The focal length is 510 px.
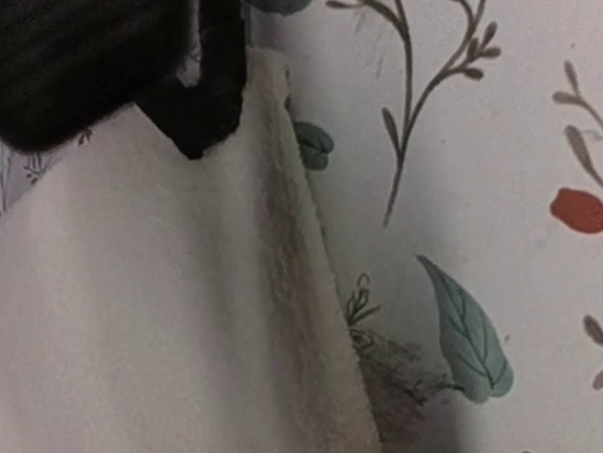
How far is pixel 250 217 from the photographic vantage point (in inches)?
4.92

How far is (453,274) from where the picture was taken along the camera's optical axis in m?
0.10

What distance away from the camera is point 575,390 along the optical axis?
0.08 metres

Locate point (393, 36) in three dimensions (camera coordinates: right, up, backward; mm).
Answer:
(20, 43, -109)

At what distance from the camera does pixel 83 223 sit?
15.5 centimetres

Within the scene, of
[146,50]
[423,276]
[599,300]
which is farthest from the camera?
[423,276]

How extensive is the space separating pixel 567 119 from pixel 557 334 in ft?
0.13

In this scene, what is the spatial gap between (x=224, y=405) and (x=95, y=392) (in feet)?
0.19

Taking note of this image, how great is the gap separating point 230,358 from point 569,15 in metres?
0.11

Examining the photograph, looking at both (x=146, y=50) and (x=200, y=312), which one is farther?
(x=200, y=312)

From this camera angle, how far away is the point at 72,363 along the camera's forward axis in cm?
16.2

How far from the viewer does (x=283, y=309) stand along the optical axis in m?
0.12

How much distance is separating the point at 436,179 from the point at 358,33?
41 millimetres

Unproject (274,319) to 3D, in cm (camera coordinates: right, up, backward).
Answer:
(-0.6, -2.2, -11.9)

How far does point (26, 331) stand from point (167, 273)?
0.282ft

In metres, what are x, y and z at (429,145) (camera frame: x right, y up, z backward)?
(0.026, 0.017, -0.102)

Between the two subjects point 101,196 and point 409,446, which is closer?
point 409,446

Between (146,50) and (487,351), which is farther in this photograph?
(487,351)

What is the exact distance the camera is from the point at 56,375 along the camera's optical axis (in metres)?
0.17

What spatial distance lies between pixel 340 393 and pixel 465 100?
0.07 m

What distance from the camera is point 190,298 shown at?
0.435ft

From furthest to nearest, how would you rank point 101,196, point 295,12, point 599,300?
1. point 101,196
2. point 295,12
3. point 599,300

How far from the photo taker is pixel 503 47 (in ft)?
0.31
